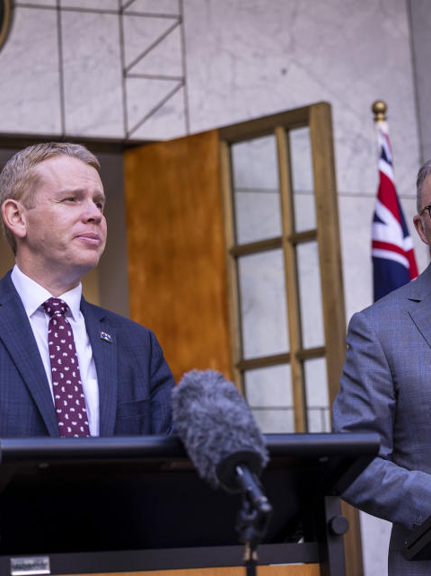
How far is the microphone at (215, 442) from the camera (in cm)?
351.7
